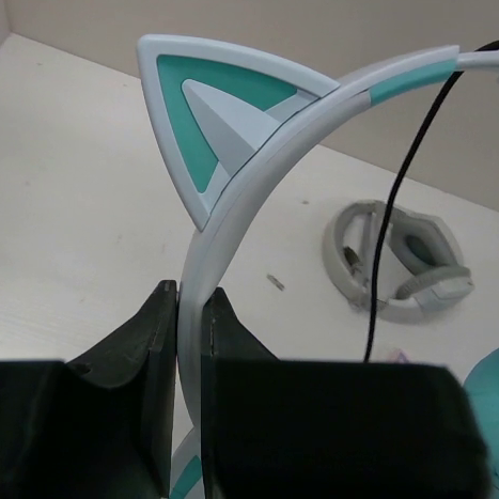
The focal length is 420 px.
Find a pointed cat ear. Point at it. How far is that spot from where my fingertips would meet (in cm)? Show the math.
Where the fingertips would meet: pixel (192, 293), depth ≈ 14.9 cm
Pointed cat ear: pixel (220, 97), depth ≈ 10.5 cm
Ahead = object depth - fingertip depth = 10.5 - 14.9 = -4.4 cm
Right of the fingertips ≈ 0.9 cm
Down from the fingertips ≈ -5.4 cm
Distance = √(ahead² + right² + down²) = √((-4.4)² + 0.9² + (-5.4)²) = 7.0 cm
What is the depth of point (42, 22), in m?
0.695
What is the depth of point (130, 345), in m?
0.091
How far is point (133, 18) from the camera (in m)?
0.650
